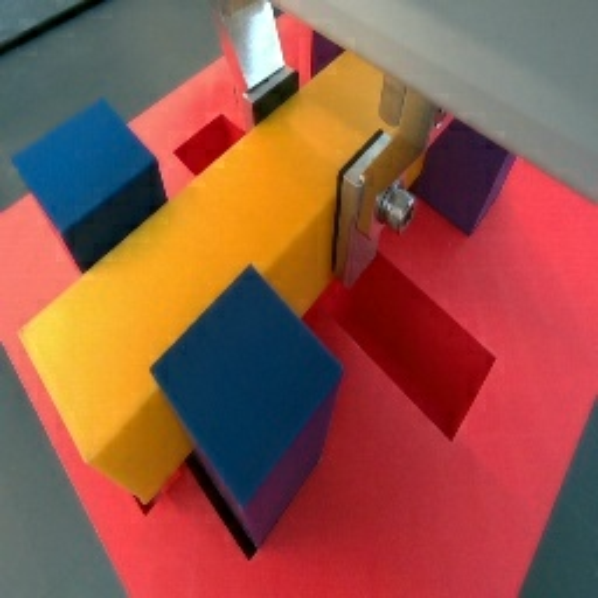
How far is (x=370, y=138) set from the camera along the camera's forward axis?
12.2cm

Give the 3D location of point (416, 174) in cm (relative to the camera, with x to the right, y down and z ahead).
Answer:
(5.4, -4.1, 15.8)

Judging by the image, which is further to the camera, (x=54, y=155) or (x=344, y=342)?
(x=344, y=342)

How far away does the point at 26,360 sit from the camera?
137 millimetres

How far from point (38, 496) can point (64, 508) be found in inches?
0.54

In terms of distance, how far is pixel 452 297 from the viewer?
0.151 m

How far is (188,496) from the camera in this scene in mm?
117

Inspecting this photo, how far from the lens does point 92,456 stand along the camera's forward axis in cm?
7.9

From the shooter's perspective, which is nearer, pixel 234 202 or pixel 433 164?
pixel 234 202

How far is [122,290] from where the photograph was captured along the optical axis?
97 millimetres

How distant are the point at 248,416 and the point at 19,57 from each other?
15.01 inches

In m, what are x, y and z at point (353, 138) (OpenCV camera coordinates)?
(0.021, -0.041, 0.124)

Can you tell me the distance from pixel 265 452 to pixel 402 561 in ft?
0.221

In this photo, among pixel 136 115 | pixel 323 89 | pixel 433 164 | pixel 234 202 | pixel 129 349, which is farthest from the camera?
pixel 136 115

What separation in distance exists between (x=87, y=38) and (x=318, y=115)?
310 millimetres

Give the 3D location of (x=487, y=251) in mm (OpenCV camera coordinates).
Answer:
(87, -16, 162)

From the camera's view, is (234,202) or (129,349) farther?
(234,202)

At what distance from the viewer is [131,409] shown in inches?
3.28

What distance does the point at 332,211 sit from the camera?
116 millimetres

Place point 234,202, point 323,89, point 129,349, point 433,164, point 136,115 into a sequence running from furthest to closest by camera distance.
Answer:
point 136,115 → point 433,164 → point 323,89 → point 234,202 → point 129,349

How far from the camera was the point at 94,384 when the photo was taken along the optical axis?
8.6 centimetres

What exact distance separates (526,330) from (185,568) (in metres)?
0.141

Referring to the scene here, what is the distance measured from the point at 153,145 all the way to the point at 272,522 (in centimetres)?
15.5
